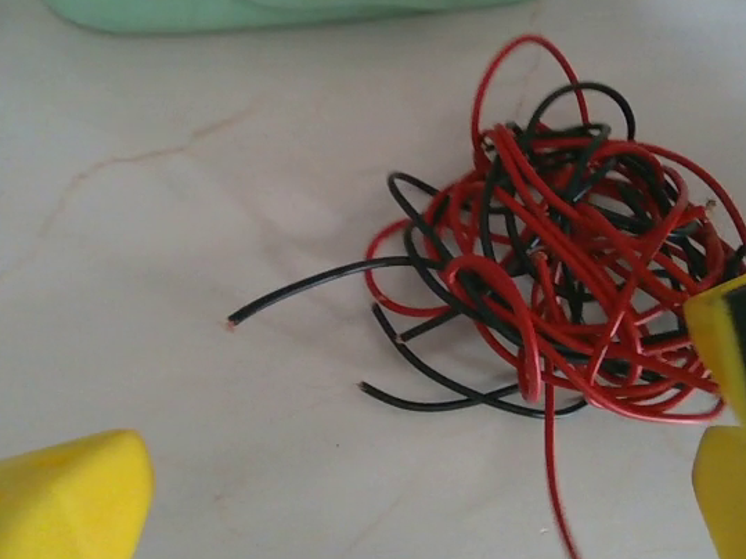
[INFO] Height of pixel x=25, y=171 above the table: 0.000 metres
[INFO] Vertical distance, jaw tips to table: 0.104 metres
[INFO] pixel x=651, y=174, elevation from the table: 0.037 metres
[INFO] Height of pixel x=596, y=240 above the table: 0.041 metres
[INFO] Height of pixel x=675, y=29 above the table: 0.000 metres
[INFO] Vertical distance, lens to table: 0.201 metres
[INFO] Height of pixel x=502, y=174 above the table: 0.038 metres
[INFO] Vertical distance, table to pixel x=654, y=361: 0.045 metres
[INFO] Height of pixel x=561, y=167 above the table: 0.035 metres
